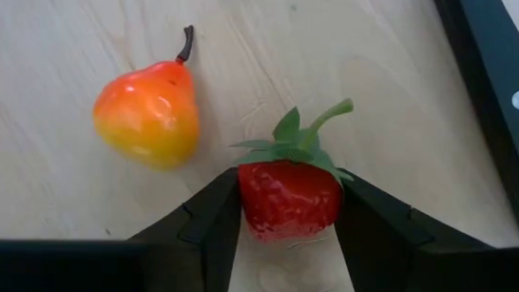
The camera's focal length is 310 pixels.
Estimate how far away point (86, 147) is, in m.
0.114
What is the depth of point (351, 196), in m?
0.086
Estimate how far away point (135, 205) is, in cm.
11.3
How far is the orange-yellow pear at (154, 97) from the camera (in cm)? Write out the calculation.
Actual size ≈ 2.9 cm
Endpoints: (95, 102), (194, 95)
Size in pixels = √((194 − 95)² + (102 − 95)²) = 99 px
Depth = focal length × actual size / size in pixels = 310 × 2.9 / 99 = 9.1 cm
